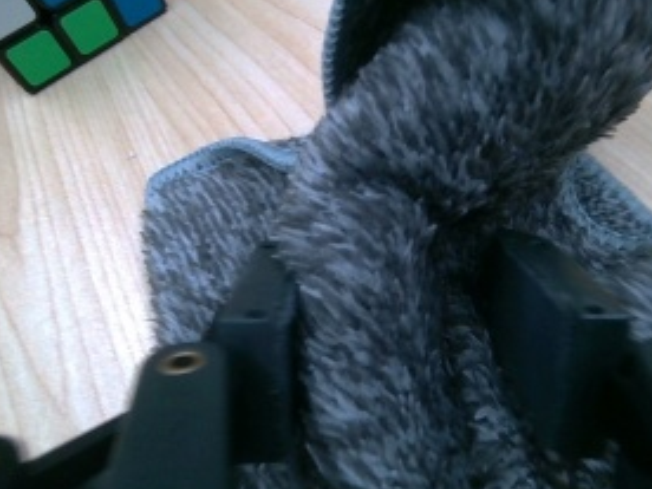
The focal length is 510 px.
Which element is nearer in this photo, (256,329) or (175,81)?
(256,329)

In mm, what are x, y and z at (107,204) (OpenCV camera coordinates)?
(-61, -11, 147)

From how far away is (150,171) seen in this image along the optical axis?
0.494 feet

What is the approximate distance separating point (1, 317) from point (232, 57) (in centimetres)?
10.1

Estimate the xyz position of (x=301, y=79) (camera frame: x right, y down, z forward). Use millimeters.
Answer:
(-8, -52, 161)

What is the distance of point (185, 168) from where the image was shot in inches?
5.44

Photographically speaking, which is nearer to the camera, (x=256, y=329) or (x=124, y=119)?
(x=256, y=329)

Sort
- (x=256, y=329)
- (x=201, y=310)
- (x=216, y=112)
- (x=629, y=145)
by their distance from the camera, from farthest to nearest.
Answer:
1. (x=216, y=112)
2. (x=629, y=145)
3. (x=201, y=310)
4. (x=256, y=329)

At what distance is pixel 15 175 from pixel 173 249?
0.225 feet

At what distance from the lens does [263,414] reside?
6.9 cm

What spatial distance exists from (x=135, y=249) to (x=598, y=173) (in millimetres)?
119

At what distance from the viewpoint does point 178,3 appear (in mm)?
184

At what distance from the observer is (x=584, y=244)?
104 millimetres

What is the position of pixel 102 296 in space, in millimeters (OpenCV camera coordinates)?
(-57, 13, 134)

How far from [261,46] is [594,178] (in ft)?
0.37

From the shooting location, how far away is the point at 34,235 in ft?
0.47

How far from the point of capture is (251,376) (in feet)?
0.23

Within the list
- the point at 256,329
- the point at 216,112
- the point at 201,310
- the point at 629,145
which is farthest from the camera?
the point at 216,112

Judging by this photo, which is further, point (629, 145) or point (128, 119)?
point (128, 119)

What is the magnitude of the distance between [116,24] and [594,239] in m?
0.16

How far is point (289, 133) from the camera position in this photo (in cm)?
15.2

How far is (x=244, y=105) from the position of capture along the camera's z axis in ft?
0.52

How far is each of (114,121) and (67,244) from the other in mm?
43
